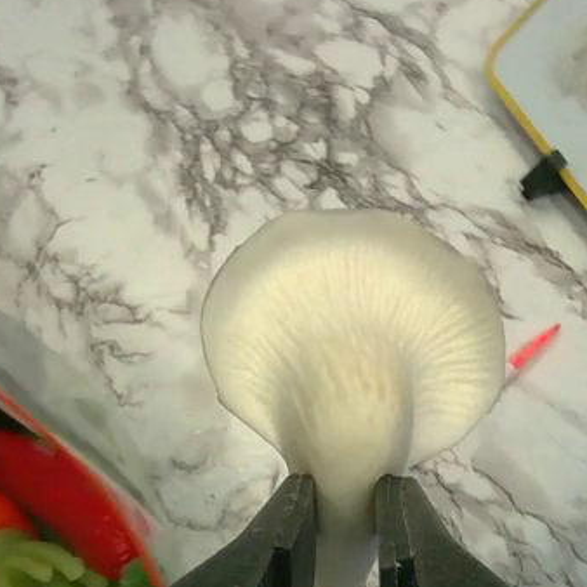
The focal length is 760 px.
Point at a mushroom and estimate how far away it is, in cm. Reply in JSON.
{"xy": [351, 320], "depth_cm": 14.9}
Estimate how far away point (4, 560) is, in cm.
26.9
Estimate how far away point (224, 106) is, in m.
0.532
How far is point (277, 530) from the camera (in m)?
0.108
